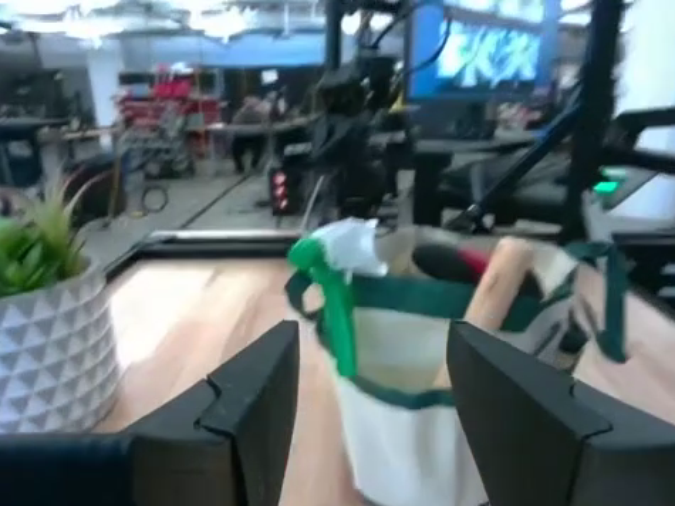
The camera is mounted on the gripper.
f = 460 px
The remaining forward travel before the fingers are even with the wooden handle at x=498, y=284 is 12.8 centimetres.
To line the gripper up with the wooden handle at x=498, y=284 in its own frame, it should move 7.6 centimetres to the right and 4.0 centimetres down.
